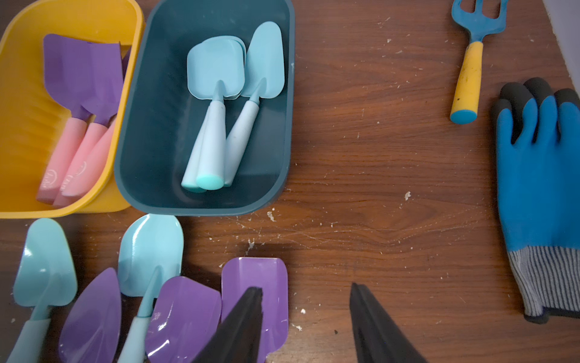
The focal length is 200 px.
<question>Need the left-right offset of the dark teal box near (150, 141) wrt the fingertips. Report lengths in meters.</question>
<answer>0.168 m left</answer>
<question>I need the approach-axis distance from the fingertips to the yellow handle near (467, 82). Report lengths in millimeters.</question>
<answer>215 mm</answer>
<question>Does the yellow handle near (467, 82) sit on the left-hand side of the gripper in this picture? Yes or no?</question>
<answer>No</answer>
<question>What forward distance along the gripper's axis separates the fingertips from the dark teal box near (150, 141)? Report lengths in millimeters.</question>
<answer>156 mm</answer>
